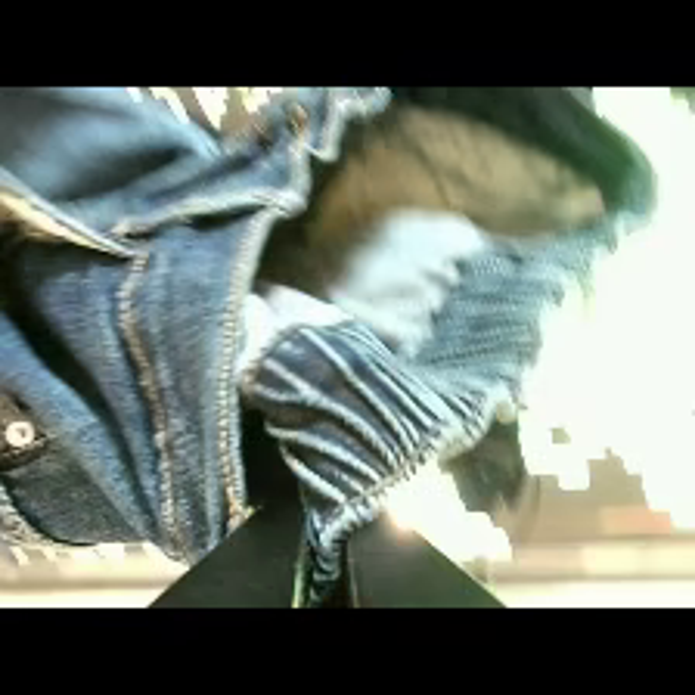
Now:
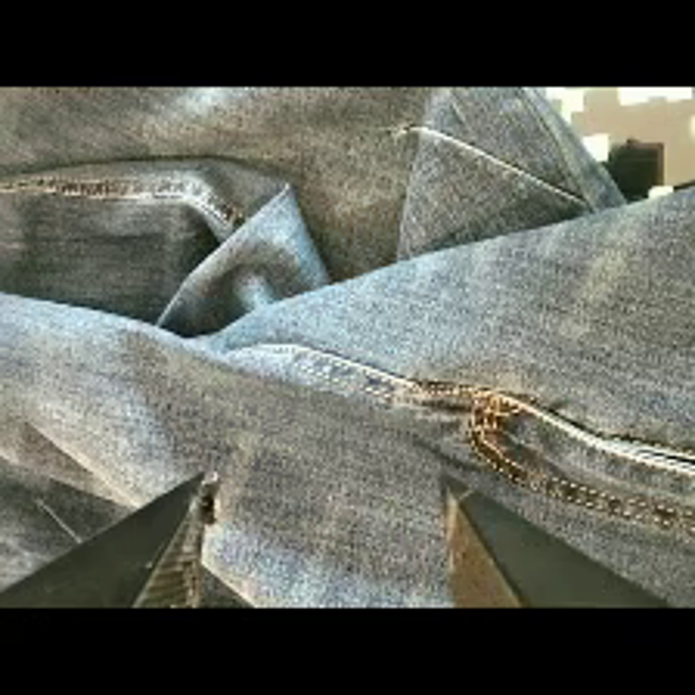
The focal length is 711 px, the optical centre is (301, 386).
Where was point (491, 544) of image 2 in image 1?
on the gripper
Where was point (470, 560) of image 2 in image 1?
on the gripper
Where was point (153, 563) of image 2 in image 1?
on the gripper
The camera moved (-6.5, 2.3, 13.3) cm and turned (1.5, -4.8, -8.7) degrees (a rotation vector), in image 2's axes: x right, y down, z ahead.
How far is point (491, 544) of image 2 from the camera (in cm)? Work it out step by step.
Same point in image 1: it moves with the camera, so can't triangulate
Depth by eye ≈ 12.9 cm
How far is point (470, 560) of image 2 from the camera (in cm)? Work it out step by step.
Same point in image 1: it moves with the camera, so can't triangulate
Depth by eye ≈ 14.3 cm
